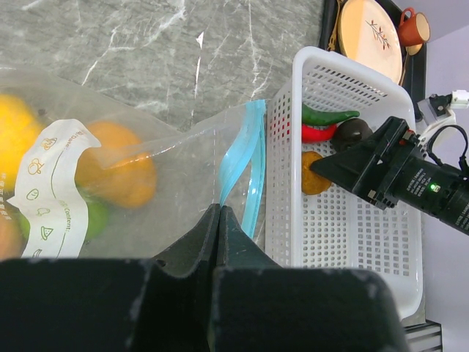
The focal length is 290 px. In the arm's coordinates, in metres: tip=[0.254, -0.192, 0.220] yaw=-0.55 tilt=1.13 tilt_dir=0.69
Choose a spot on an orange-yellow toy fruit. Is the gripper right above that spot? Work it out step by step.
Orange-yellow toy fruit: pixel (126, 182)
Going straight down, the gripper lands at: (125, 215)
Gap right in the picture ~ -0.005 m
Gap up in the picture ~ 0.035 m
Picture right, in the arm's axes = (cos(yaw), sin(yaw)) = (cos(-0.55), sin(-0.55)) = (0.853, -0.523)
Picture up, in the arm's axes = (-sin(yaw), cos(yaw)) = (0.523, 0.853)
Move = gap right * picture right + gap up * picture up = -0.005 * (0.853, -0.523) + 0.035 * (0.523, 0.853) = (0.014, 0.032) m
Goal = tip + move = (0.254, -0.192) + (0.014, 0.032) = (0.268, -0.160) m
Length of the move = sqrt(0.014**2 + 0.032**2) = 0.035 m
Lined up (within 0.02 m)? 0.035 >= 0.02, so no
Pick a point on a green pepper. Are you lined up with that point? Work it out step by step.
Green pepper: pixel (311, 117)
Going straight down, the gripper lands at: (125, 215)
Gap right in the picture ~ 0.256 m
Gap up in the picture ~ 0.154 m
Picture right, in the arm's axes = (cos(yaw), sin(yaw)) = (cos(-0.55), sin(-0.55)) = (0.853, -0.523)
Picture up, in the arm's axes = (-sin(yaw), cos(yaw)) = (0.523, 0.853)
Move = gap right * picture right + gap up * picture up = 0.256 * (0.853, -0.523) + 0.154 * (0.523, 0.853) = (0.299, -0.003) m
Goal = tip + move = (0.254, -0.192) + (0.299, -0.003) = (0.553, -0.195) m
Length of the move = sqrt(0.299**2 + (-0.003)**2) = 0.299 m
Lined up (within 0.02 m)? 0.299 >= 0.02, so no
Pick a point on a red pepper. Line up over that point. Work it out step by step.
Red pepper: pixel (311, 135)
Going straight down, the gripper lands at: (125, 215)
Gap right in the picture ~ 0.259 m
Gap up in the picture ~ 0.127 m
Picture right, in the arm's axes = (cos(yaw), sin(yaw)) = (cos(-0.55), sin(-0.55)) = (0.853, -0.523)
Picture up, in the arm's axes = (-sin(yaw), cos(yaw)) = (0.523, 0.853)
Move = gap right * picture right + gap up * picture up = 0.259 * (0.853, -0.523) + 0.127 * (0.523, 0.853) = (0.287, -0.027) m
Goal = tip + move = (0.254, -0.192) + (0.287, -0.027) = (0.541, -0.219) m
Length of the move = sqrt(0.287**2 + (-0.027)**2) = 0.288 m
Lined up already (within 0.02 m)? 0.288 >= 0.02, so no
